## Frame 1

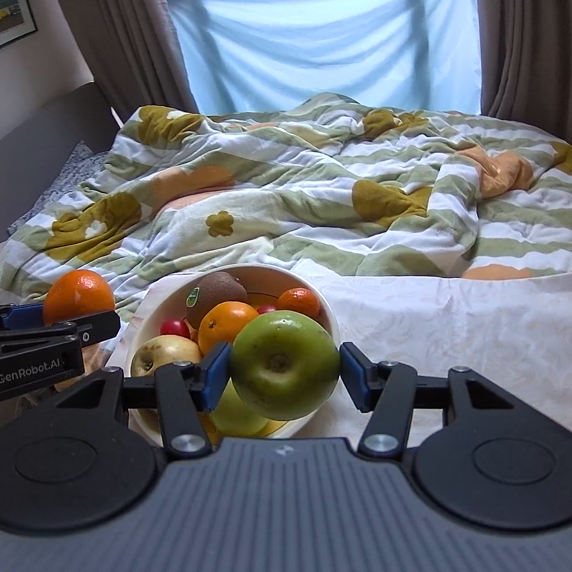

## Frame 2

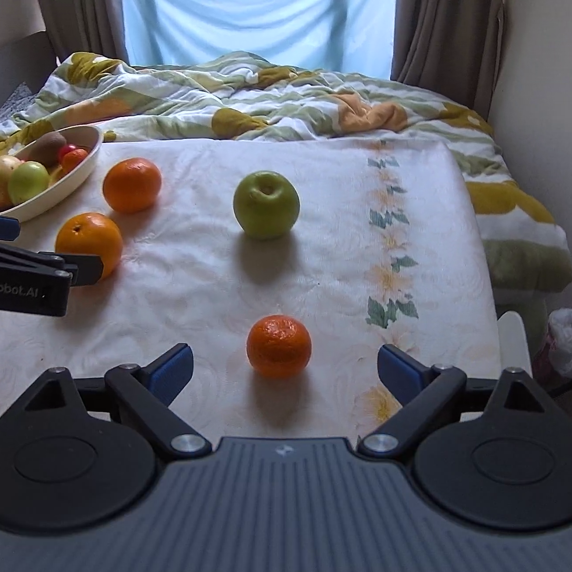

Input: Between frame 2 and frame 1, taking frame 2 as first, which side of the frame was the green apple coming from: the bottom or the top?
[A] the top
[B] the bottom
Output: A
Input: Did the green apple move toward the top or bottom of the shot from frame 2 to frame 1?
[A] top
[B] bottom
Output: B
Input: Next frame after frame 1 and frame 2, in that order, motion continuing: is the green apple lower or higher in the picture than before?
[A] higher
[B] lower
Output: A
